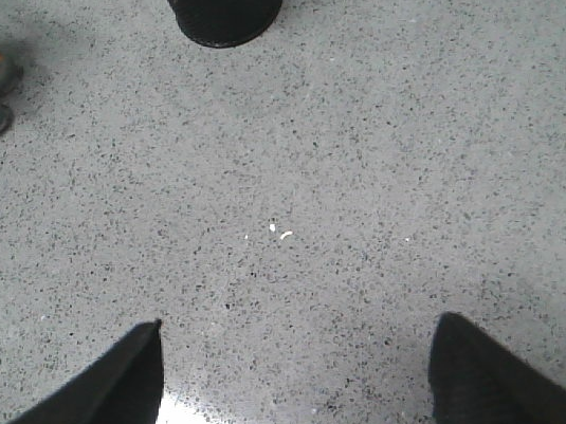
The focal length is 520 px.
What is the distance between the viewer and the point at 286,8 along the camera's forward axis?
1.271 feet

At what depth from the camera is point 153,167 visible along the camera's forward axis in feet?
1.182

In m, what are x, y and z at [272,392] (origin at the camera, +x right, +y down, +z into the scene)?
(-0.006, 0.102, 0.293)

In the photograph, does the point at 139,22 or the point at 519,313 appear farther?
the point at 139,22

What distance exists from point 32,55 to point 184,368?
279 millimetres

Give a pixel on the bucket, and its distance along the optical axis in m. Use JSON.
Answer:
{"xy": [218, 4], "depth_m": 0.367}

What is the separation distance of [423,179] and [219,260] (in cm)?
13.8

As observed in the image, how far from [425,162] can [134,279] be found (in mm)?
199

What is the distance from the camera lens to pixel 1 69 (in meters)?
0.409

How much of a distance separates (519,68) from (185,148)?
228mm

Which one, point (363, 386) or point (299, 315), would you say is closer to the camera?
point (363, 386)

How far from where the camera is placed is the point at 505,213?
11.93 inches

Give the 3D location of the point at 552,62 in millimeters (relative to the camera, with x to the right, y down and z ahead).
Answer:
(174, -96, 331)

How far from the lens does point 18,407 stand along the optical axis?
318mm

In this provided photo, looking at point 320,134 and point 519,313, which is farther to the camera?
point 320,134

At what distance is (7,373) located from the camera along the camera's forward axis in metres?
0.327

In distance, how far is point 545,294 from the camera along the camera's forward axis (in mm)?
283

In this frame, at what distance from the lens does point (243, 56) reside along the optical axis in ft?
1.243
